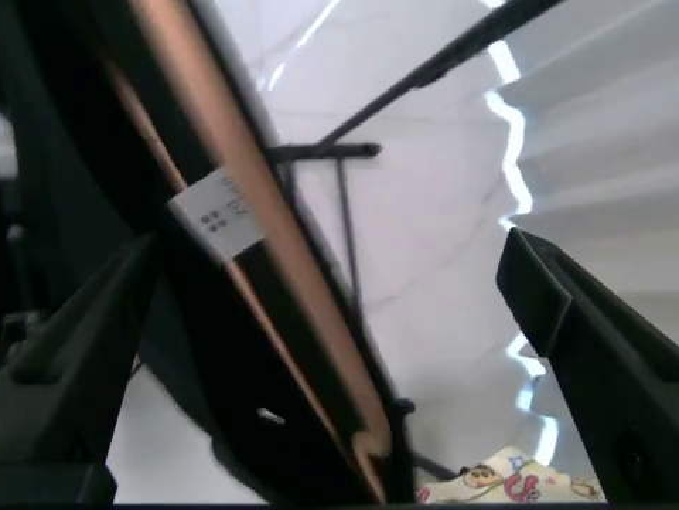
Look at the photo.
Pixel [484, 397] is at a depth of 1.4 m.
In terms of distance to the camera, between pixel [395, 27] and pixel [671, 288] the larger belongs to pixel [395, 27].
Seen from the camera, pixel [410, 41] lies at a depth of 1.4 m.
